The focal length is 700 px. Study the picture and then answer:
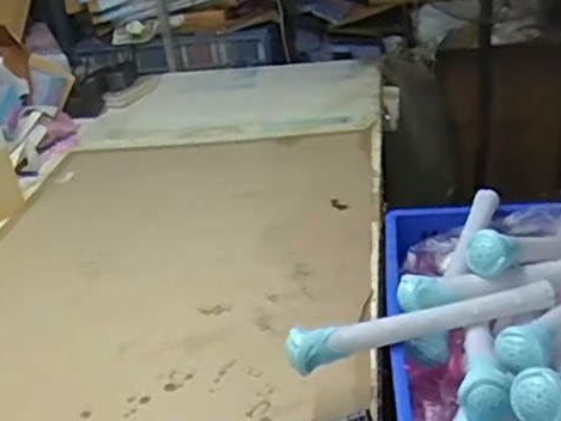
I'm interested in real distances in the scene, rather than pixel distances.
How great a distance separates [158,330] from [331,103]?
2.677 ft

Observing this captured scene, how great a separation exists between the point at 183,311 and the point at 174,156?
1.829ft

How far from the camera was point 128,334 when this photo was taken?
1.020 m

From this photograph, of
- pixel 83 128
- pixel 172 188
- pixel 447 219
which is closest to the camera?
pixel 447 219

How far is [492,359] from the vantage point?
2.423 feet

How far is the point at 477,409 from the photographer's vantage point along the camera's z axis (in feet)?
2.237

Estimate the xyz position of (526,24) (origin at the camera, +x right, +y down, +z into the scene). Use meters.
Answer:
(0.815, -0.615, 2.296)

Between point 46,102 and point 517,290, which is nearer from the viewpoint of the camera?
point 517,290

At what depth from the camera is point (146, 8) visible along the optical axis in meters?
1.898

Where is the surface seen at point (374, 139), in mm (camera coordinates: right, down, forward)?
(204, -153, 1500)

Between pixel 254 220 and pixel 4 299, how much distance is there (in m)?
0.456

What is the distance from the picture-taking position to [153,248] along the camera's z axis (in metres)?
1.173

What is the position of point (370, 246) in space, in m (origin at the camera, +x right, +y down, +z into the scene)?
(0.147, 0.060, 1.143)

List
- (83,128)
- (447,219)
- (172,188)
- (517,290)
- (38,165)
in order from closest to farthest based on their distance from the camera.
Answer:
(517,290)
(447,219)
(172,188)
(38,165)
(83,128)

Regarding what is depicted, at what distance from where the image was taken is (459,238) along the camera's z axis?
3.283ft

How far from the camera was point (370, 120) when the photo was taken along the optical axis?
1.572m

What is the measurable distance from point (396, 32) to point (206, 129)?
97.3 cm

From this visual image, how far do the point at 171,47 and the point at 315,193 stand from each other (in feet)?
2.658

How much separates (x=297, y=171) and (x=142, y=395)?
0.662m

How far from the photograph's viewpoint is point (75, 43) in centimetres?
201.3

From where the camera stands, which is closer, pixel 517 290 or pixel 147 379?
pixel 517 290

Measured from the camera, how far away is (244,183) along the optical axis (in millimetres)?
1425

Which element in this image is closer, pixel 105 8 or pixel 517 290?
pixel 517 290
